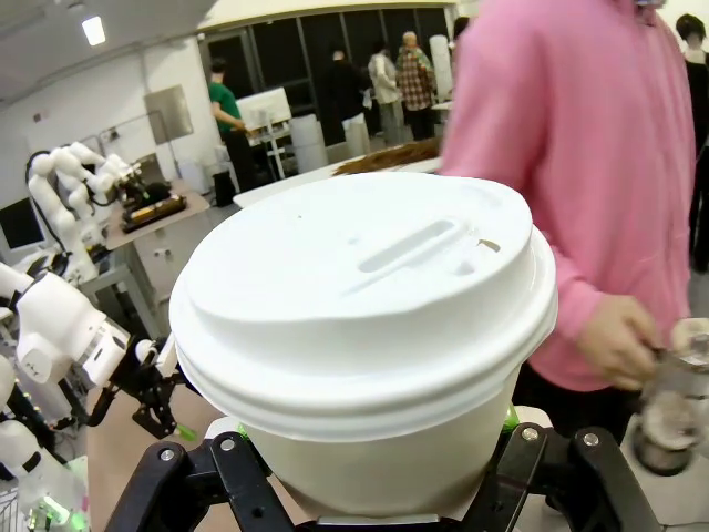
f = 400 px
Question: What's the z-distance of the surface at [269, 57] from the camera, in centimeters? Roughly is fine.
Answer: Approximately 544 cm.

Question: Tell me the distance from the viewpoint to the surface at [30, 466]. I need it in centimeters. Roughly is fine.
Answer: The depth is 58 cm.

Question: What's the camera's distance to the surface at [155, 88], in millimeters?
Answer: I'd say 4825 mm.

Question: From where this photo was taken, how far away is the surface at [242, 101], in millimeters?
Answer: It's about 4276 mm away.

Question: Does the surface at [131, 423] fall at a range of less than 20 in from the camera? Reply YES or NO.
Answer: NO

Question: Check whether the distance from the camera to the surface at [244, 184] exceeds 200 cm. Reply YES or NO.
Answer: YES

